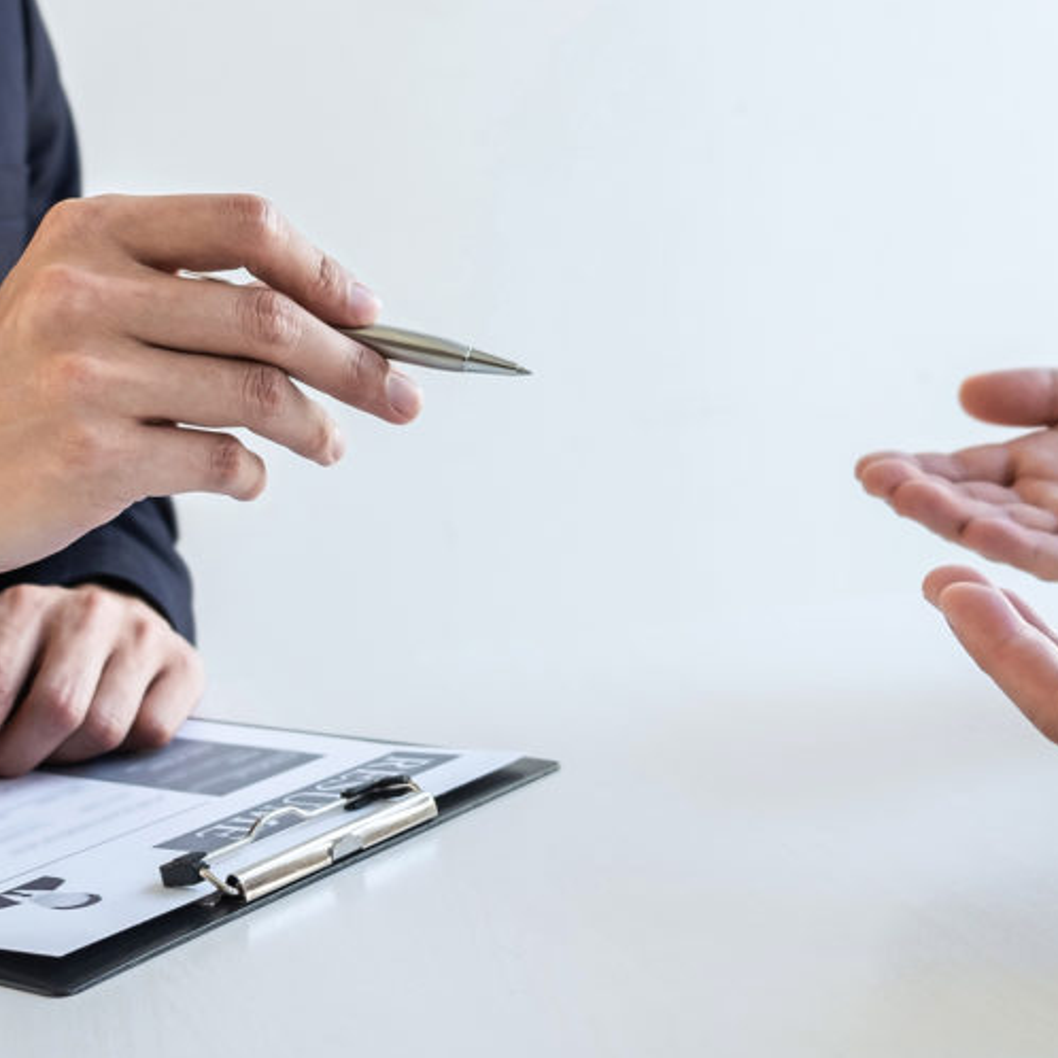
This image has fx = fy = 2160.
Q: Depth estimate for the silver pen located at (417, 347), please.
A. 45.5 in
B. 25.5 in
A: B.
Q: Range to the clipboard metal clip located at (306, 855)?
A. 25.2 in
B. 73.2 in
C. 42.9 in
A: A.
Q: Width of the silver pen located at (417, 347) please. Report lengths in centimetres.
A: 0.9 cm.
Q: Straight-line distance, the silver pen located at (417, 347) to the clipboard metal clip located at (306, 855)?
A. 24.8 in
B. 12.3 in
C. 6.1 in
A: C.
